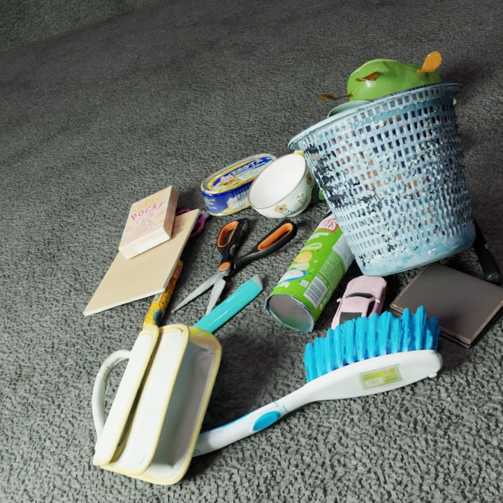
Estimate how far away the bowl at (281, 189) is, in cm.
103.0
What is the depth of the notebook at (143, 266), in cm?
101.8
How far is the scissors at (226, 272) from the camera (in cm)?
96.8
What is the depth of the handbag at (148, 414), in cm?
71.4
